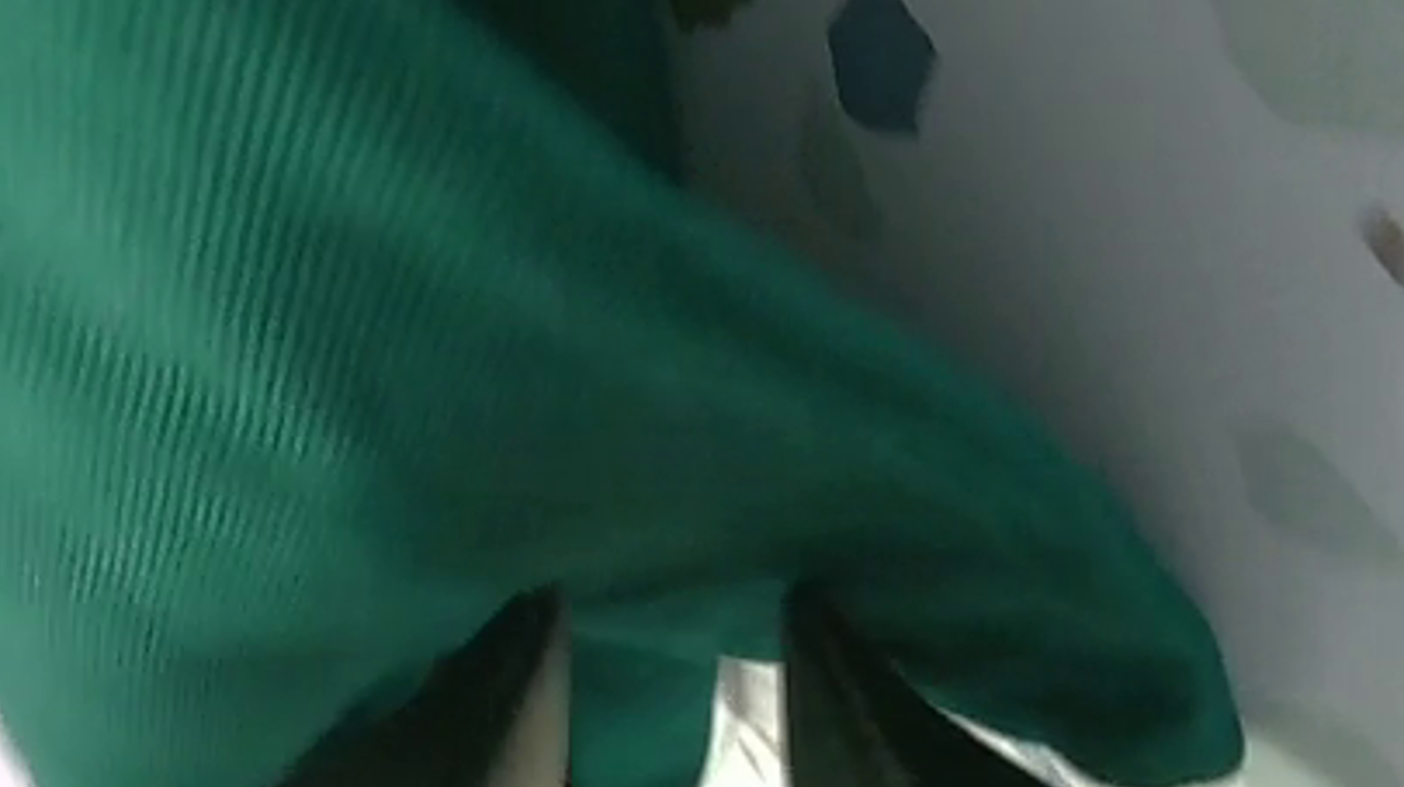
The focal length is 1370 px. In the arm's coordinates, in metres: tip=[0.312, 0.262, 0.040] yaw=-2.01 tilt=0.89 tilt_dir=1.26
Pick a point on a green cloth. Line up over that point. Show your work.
Green cloth: pixel (157, 133)
Where the gripper would land: (670, 622)
Offset right in the image ~ -0.028 m
Offset up in the image ~ 0.065 m
Image right, in the arm's axes = (cos(yaw), sin(yaw)) = (cos(-2.01), sin(-2.01)) = (-0.425, -0.905)
Image up, in the arm's axes = (-sin(yaw), cos(yaw)) = (0.905, -0.425)
Move = offset right * image right + offset up * image up = -0.028 * (-0.425, -0.905) + 0.065 * (0.905, -0.425) = (0.071, -0.002) m
Target = tip + move = (0.312, 0.262) + (0.071, -0.002) = (0.383, 0.260) m
Distance to move = sqrt(0.071**2 + (-0.002)**2) = 0.071 m
Lined up before moving (within 0.02 m)? 0.071 >= 0.02, so no
